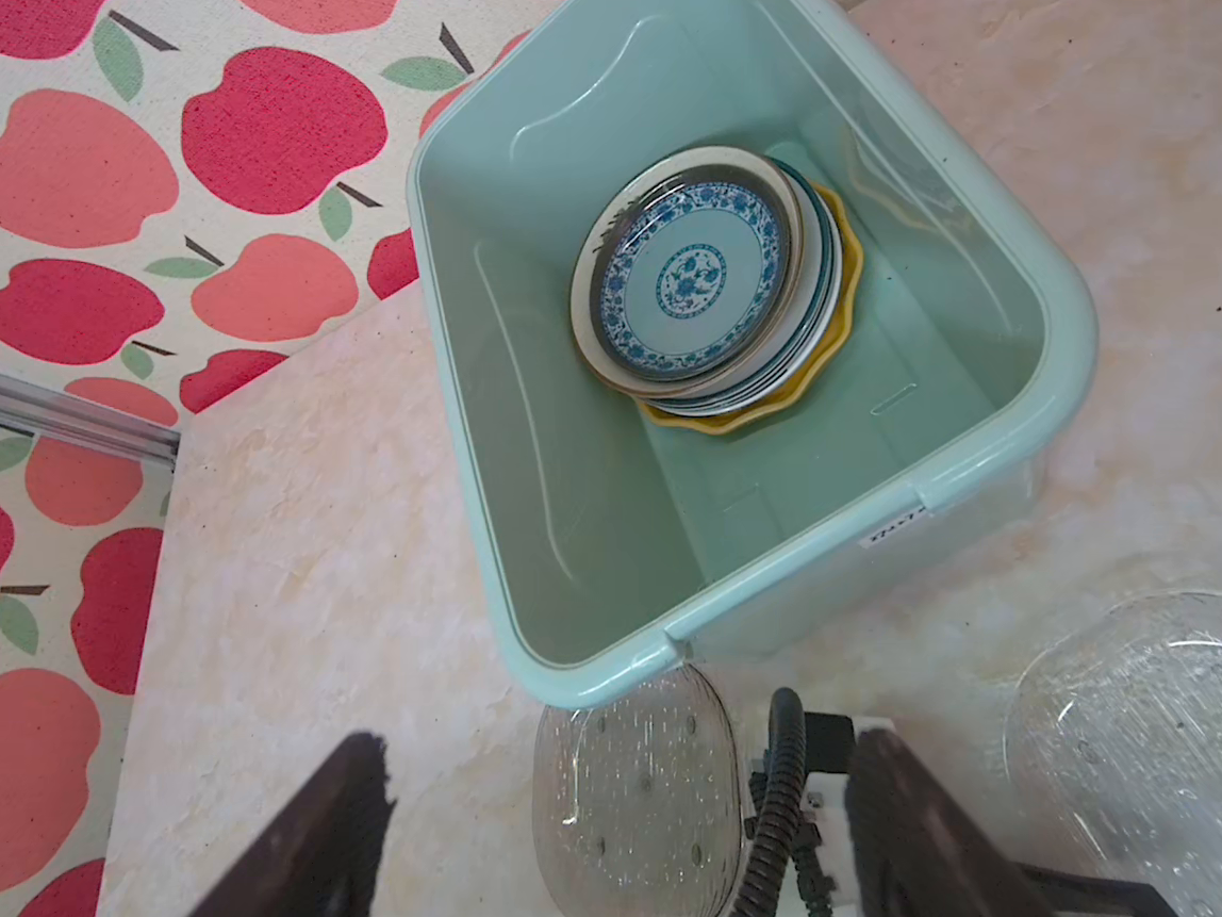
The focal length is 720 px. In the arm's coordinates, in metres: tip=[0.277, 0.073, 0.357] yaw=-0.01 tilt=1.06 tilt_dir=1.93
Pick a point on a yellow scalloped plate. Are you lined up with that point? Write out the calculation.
Yellow scalloped plate: at (792, 388)
Going straight down, the gripper lands at: (992, 760)
Error right in the image: about -0.065 m
Error up in the image: about 0.197 m
Image right, in the arm's axes = (cos(yaw), sin(yaw)) = (cos(-0.01), sin(-0.01)) = (1.000, -0.010)
Image up, in the arm's axes = (-sin(yaw), cos(yaw)) = (0.010, 1.000)
Move = error right * image right + error up * image up = -0.065 * (1.000, -0.010) + 0.197 * (0.010, 1.000) = (-0.063, 0.198) m
Goal = tip + move = (0.277, 0.073) + (-0.063, 0.198) = (0.214, 0.271) m
Length of the move = sqrt((-0.063)^2 + 0.198^2) = 0.208 m
Lined up (within 0.02 m)? 0.208 >= 0.02, so no
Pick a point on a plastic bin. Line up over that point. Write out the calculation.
Plastic bin: at (664, 547)
Going straight down, the gripper lands at: (992, 760)
Error right in the image: about -0.154 m
Error up in the image: about 0.112 m
Image right, in the arm's axes = (cos(yaw), sin(yaw)) = (cos(-0.01), sin(-0.01)) = (1.000, -0.010)
Image up, in the arm's axes = (-sin(yaw), cos(yaw)) = (0.010, 1.000)
Move = error right * image right + error up * image up = -0.154 * (1.000, -0.010) + 0.112 * (0.010, 1.000) = (-0.153, 0.114) m
Goal = tip + move = (0.277, 0.073) + (-0.153, 0.114) = (0.124, 0.187) m
Length of the move = sqrt((-0.153)^2 + 0.114^2) = 0.191 m
Lined up before the move (within 0.02 m)? 0.191 >= 0.02, so no
